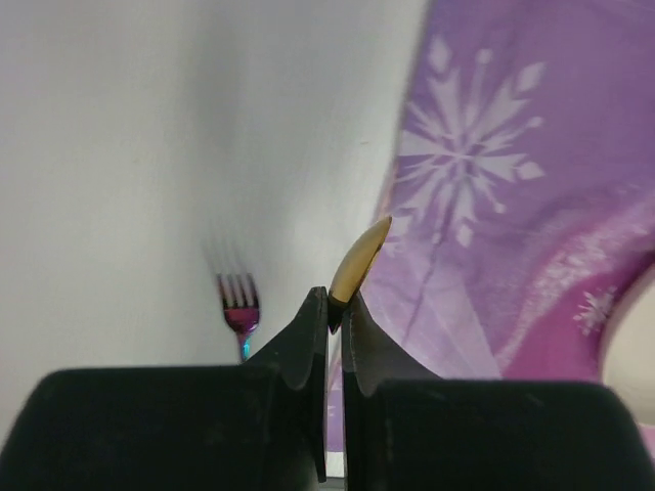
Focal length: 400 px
What's the distance from my viewpoint to the fork seen at (239, 302) (mm)?
280 millimeters
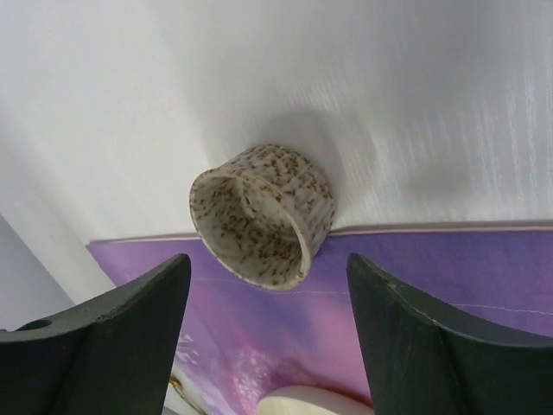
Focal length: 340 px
What's the distance from my viewpoint to the speckled cup seen at (263, 216) (mm)?
197 millimeters
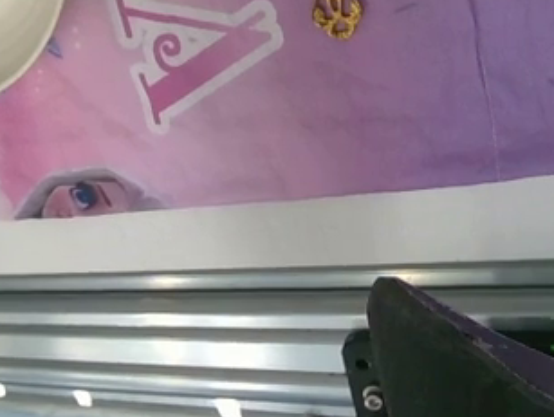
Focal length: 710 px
What's the distance from my viewpoint to the rail seen at (175, 327) (mm)?
420 millimeters
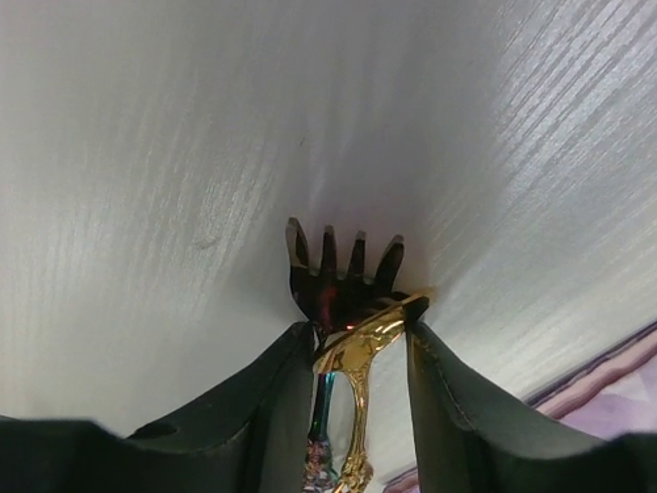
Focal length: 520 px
What's the distance from my viewpoint to the dark iridescent fork seen at (339, 300) (mm)?
130 millimeters
